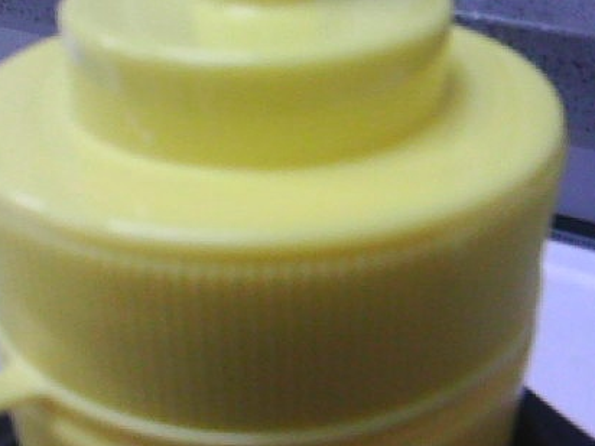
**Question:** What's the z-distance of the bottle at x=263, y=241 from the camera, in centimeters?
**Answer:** That's 5.2 cm.

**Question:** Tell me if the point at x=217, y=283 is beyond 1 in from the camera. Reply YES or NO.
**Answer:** YES.

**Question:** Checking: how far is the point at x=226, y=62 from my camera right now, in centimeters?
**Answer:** Its depth is about 5.5 cm.

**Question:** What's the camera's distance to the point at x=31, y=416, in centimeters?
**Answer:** The camera is 6.7 cm from the point at x=31, y=416.

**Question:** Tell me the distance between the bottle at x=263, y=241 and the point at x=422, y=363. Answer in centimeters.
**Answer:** ~2.0 cm

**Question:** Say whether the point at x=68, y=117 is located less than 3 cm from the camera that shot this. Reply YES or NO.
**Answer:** NO.

